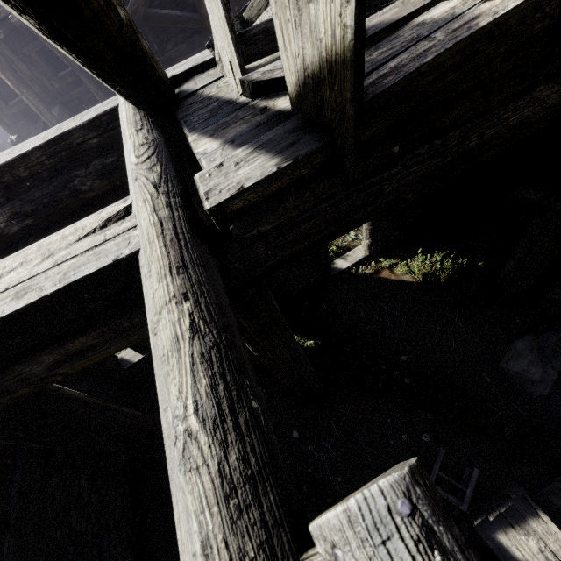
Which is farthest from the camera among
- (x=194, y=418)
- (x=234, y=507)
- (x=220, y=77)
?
(x=220, y=77)

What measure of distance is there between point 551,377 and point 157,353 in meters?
6.85

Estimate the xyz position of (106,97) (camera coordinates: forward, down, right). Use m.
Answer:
(10.62, -6.92, -6.59)

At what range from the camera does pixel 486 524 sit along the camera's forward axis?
421 centimetres

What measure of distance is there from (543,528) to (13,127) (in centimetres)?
2028

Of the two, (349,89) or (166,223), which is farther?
(166,223)

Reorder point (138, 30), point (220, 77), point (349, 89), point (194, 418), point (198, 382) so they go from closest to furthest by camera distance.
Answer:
point (194, 418) < point (198, 382) < point (349, 89) < point (138, 30) < point (220, 77)

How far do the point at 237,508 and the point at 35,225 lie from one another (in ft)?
14.5

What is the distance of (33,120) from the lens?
1237cm

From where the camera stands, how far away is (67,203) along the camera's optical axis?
3572 mm

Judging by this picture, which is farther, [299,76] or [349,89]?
[299,76]

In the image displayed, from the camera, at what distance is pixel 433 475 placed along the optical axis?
4473 millimetres

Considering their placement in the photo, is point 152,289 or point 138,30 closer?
point 152,289

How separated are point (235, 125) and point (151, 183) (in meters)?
0.87

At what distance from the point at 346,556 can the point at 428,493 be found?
0.27 meters

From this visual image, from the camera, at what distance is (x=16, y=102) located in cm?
1176

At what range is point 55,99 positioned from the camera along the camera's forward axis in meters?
12.2

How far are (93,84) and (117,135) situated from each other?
9648 millimetres

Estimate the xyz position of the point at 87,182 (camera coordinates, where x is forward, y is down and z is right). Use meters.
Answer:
(3.47, -1.21, -2.39)

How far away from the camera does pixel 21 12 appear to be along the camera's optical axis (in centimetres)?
120

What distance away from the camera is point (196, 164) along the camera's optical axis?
390cm

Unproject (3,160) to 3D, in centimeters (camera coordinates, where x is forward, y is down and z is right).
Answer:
(310, -132, -306)

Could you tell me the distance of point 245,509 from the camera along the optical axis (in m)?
0.81
